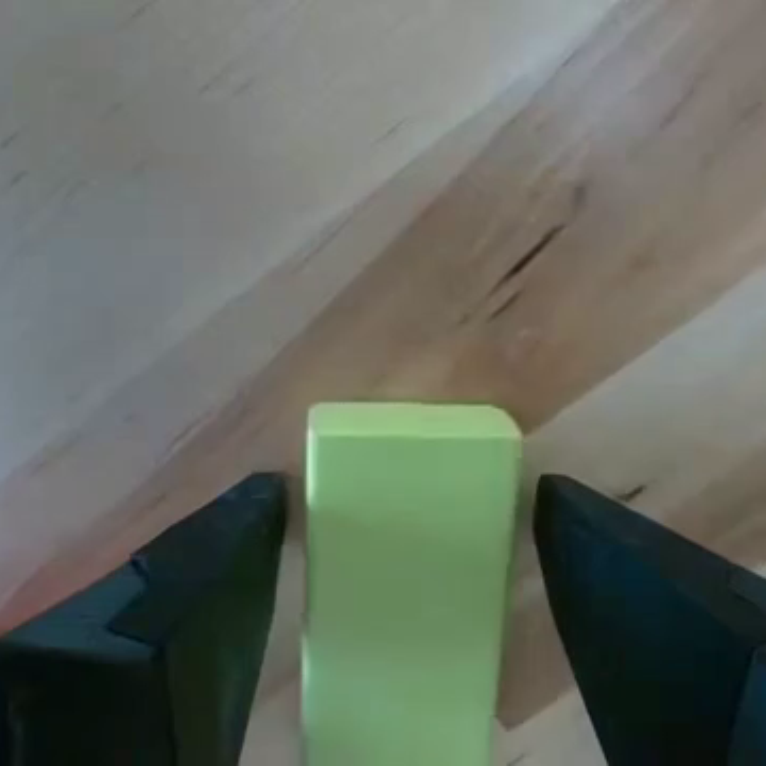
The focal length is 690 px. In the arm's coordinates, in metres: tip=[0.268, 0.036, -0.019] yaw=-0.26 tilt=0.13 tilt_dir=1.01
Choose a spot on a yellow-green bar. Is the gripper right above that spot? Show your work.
Yellow-green bar: at (409, 558)
Going straight down, the gripper lands at: (421, 509)
Gap right in the image ~ -0.003 m
Gap up in the image ~ 0.000 m
Image right, in the arm's axes = (cos(yaw), sin(yaw)) = (cos(-0.26), sin(-0.26)) = (0.966, -0.257)
Image up, in the arm's axes = (-sin(yaw), cos(yaw)) = (0.257, 0.966)
Move = gap right * image right + gap up * image up = -0.003 * (0.966, -0.257) + 0.000 * (0.257, 0.966) = (-0.003, 0.001) m
New position = tip + move = (0.268, 0.036) + (-0.003, 0.001) = (0.265, 0.037) m
Distance to move = sqrt((-0.003)**2 + 0.001**2) = 0.003 m
Lined up (within 0.02 m)? 0.003 < 0.02, so yes
